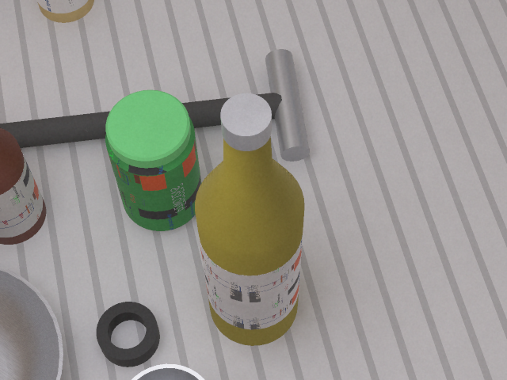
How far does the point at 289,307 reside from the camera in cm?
76.9

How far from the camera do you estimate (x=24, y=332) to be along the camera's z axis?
0.805 m

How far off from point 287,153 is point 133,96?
0.557 feet

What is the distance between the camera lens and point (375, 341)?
809 mm

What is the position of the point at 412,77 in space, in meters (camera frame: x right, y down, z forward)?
(0.155, -0.110, 0.936)

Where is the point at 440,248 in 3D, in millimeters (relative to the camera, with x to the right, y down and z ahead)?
(165, 52, 848)

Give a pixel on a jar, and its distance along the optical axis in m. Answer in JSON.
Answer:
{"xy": [154, 159], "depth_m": 0.750}

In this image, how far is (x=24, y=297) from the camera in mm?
801

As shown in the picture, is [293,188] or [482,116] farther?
[482,116]

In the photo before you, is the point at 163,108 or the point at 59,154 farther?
the point at 59,154

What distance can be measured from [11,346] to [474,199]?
1.405 ft

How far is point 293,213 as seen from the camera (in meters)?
0.645

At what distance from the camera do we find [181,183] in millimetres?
795

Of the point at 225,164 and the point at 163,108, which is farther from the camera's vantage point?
the point at 163,108

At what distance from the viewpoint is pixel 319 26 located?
3.172ft

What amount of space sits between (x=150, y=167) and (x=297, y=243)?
0.495 ft

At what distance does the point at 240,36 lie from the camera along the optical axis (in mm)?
963

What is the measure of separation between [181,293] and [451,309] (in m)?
0.233
